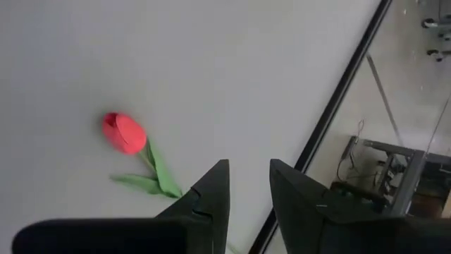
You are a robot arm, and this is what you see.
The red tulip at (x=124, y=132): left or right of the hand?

left

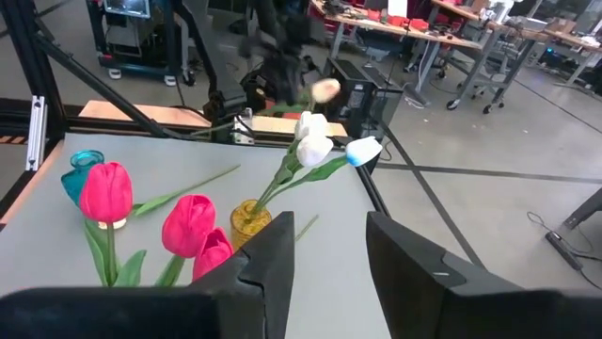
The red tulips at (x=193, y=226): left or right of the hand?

left

